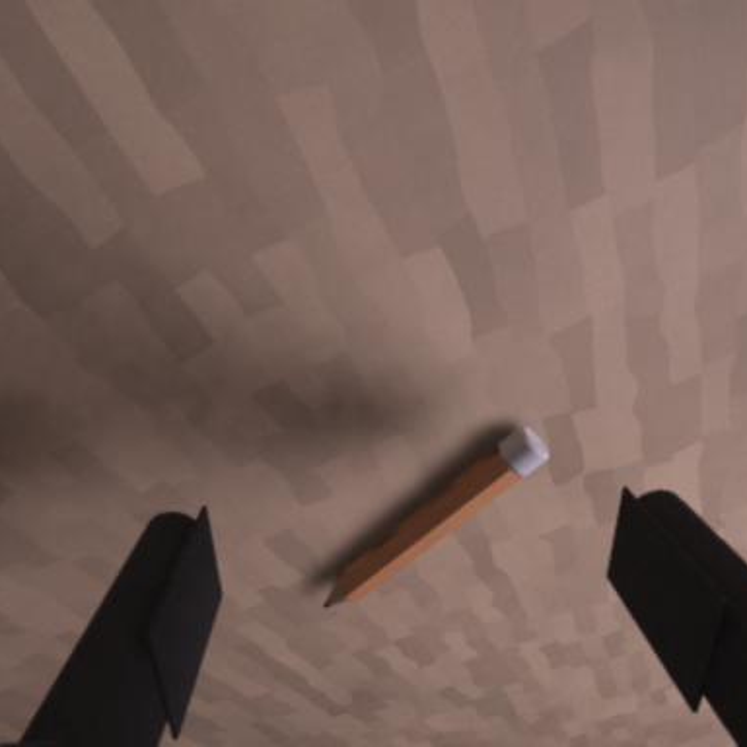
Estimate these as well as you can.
Q1. What's the z-distance of the pencil from the camera? Give it in mm.
A1. About 142 mm from the camera.

Q2. In which direction and by how much should the end effector translate sideways to align with the pencil? Give it in mm.
A2. Approximately 12 mm right.

Q3. Robot, how far forward along the approach axis is the spot at 310,2 from your fingertips? Give it in mm.
A3. Approximately 9 mm.

Q4. what's the side-to-side gap from the fingers to the spot at 310,2
Give it in mm.
A4. Looks like 19 mm left.

